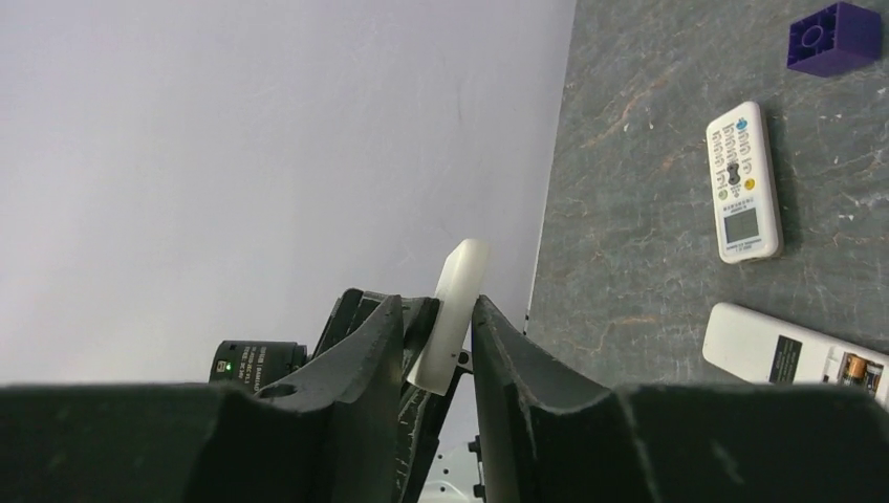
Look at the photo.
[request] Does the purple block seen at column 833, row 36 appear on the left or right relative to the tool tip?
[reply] right
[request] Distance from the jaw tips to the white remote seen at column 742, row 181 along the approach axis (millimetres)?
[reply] approx. 195 millimetres
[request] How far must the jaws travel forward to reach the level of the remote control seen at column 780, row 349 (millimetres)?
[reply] approx. 71 millimetres
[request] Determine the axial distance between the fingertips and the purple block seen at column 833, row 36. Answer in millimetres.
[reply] approx. 215 millimetres
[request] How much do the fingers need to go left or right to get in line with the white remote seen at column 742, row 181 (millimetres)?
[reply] right 247 millimetres
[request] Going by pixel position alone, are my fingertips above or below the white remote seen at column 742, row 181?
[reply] below
